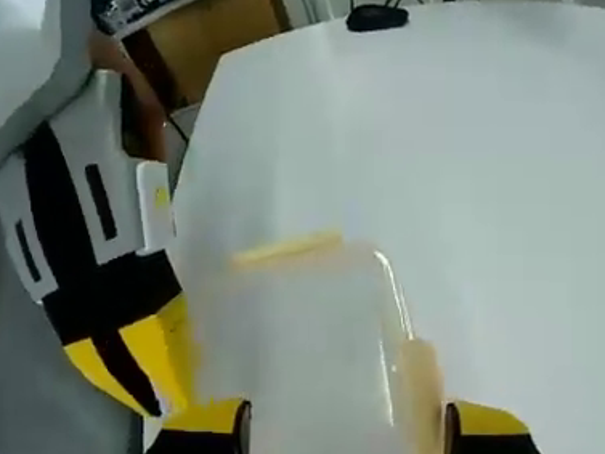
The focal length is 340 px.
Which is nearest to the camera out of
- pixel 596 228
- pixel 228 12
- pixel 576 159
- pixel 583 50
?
pixel 596 228

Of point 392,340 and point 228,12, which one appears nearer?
point 392,340

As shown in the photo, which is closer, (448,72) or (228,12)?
(448,72)

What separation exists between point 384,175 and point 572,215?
6.34 inches

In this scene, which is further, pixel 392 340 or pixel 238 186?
pixel 238 186

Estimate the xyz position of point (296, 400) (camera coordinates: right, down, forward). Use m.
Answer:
(-0.006, 0.108, 0.193)

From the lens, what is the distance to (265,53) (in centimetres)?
50.9

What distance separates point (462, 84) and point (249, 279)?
0.304 meters

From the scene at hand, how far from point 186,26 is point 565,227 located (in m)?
2.036

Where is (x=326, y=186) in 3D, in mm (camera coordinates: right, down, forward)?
(20, -34, 286)

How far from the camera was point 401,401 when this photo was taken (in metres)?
0.173

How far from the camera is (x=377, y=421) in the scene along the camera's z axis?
0.171 m

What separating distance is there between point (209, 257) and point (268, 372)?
0.379 ft

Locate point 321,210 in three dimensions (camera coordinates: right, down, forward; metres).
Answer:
(0.015, -0.013, 0.273)

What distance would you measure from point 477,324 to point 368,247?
0.095m

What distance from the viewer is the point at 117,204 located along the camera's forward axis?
0.104 metres

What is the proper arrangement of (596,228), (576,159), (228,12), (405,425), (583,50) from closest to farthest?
1. (405,425)
2. (596,228)
3. (576,159)
4. (583,50)
5. (228,12)

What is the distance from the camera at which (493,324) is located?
7.10 inches

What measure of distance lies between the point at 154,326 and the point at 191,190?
249mm

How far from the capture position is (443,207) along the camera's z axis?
240 mm

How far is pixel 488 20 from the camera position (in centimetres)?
41.5

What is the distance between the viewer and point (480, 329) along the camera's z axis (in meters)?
0.182

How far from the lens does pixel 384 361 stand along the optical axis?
0.625ft
